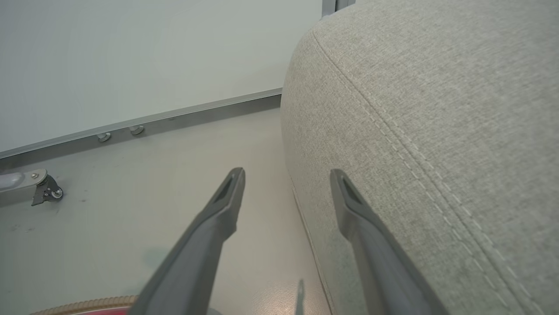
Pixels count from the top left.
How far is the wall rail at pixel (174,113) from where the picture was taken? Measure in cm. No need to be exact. Roughly 58 cm.
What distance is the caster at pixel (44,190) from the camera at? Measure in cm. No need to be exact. Roughly 48 cm.
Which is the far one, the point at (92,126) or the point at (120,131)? The point at (120,131).
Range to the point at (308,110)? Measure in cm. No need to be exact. Roughly 20 cm.
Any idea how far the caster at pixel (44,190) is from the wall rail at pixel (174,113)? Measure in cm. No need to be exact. Roughly 35 cm.
